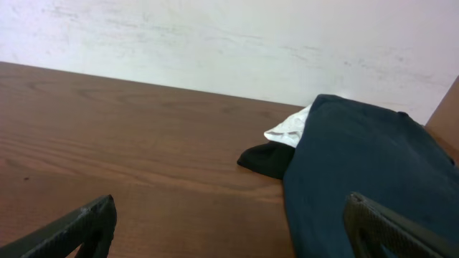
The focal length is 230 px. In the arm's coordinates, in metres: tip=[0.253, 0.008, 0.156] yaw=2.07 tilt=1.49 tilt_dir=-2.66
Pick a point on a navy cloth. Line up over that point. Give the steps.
Navy cloth: at (367, 153)
Going straight down, the gripper lands: below the picture
Gap right in the picture ~ 0.250 m
Gap up in the picture ~ 0.253 m
Picture right, in the arm's axes = (cos(yaw), sin(yaw)) = (cos(2.07), sin(2.07)) = (-0.479, 0.878)
Picture up, in the arm's axes = (-sin(yaw), cos(yaw)) = (-0.878, -0.479)
Move = gap right * picture right + gap up * picture up = 0.250 * (-0.479, 0.878) + 0.253 * (-0.878, -0.479) = (-0.342, 0.098) m
Goal = tip + move = (0.253, 0.008) + (-0.342, 0.098) = (-0.089, 0.106) m
Length of the move = sqrt((-0.342)**2 + 0.098**2) = 0.356 m
Lined up to begin with (within 0.02 m)? 0.356 >= 0.02, so no
